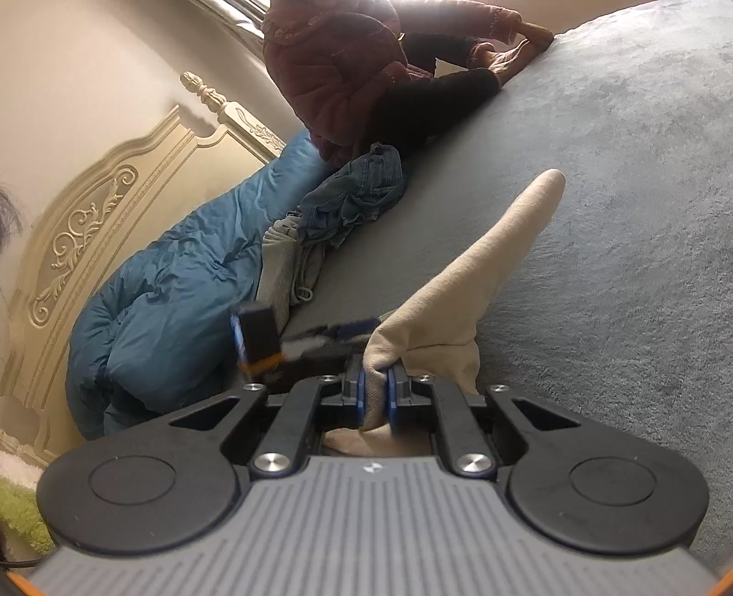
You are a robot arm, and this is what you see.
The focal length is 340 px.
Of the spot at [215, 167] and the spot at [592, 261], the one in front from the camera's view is the spot at [592, 261].
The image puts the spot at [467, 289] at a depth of 5.5 inches.
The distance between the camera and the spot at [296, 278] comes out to 28.1 inches.
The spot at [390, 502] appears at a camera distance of 2.0 inches.
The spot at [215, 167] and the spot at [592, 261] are 63.8 inches apart.
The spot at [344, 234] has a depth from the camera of 29.0 inches.
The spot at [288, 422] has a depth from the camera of 2.9 inches.
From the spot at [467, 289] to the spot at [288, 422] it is 3.7 inches.
